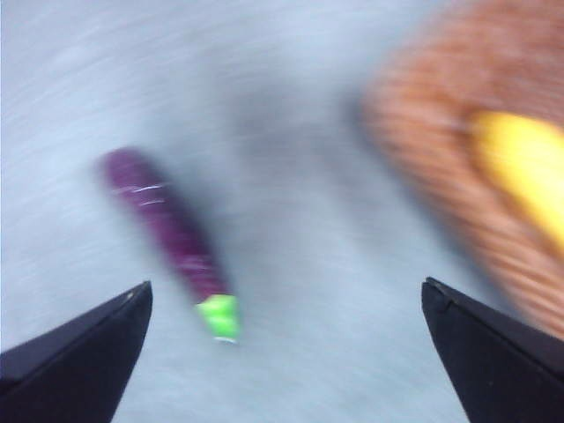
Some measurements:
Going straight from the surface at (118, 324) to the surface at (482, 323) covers 3.1 inches.
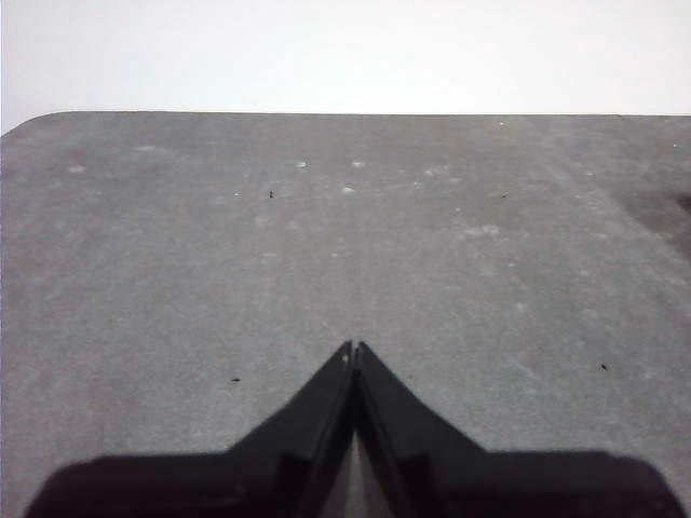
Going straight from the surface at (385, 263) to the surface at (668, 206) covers 12.3 inches.
